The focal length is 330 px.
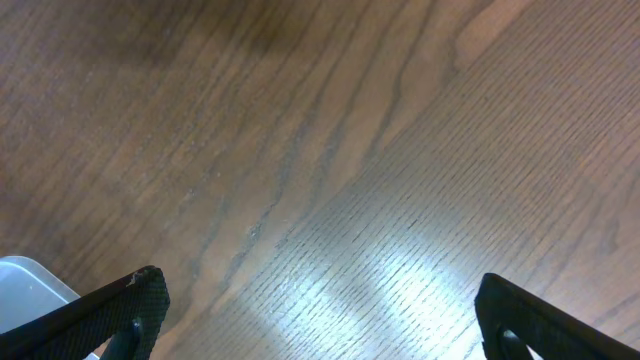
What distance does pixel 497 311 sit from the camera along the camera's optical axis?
0.082 meters

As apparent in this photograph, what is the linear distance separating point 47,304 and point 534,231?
32.4cm

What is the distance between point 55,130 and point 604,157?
346 mm

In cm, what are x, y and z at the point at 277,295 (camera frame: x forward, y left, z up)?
(21.8, 2.7, -7.9)

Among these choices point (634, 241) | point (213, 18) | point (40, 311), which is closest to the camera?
point (213, 18)

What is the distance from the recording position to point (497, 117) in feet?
0.670

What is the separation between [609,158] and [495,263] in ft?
0.338

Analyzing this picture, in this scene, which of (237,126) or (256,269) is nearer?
(237,126)

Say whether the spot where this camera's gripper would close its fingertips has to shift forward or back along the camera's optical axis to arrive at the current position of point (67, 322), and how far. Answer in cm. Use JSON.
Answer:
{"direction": "back", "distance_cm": 2.9}

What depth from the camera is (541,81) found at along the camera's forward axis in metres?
0.202

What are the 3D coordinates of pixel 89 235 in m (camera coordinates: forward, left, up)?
(0.199, 0.141, -0.035)

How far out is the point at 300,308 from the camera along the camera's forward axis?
8.73 inches

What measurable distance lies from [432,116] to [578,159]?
0.108 metres

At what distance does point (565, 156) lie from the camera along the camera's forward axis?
8.42 inches

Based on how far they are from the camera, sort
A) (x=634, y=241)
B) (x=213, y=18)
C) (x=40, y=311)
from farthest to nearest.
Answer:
1. (x=634, y=241)
2. (x=40, y=311)
3. (x=213, y=18)

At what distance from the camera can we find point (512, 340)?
0.265 ft

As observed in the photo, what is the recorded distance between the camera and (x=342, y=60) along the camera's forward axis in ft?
0.622

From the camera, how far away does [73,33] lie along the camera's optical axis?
0.575 feet

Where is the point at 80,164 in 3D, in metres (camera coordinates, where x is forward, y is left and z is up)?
(0.190, 0.140, 0.008)

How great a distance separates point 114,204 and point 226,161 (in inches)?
2.89

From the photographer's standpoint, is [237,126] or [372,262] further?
[372,262]

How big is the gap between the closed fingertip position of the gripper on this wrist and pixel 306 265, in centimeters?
12.3

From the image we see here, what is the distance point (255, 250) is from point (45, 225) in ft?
0.419

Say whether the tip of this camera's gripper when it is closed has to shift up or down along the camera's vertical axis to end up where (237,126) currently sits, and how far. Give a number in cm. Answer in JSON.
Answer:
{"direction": "up", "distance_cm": 6.6}

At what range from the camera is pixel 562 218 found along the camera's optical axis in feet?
0.733

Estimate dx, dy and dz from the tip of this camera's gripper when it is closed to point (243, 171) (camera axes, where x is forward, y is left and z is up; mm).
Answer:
(104, 45, 39)

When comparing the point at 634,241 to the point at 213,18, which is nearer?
the point at 213,18
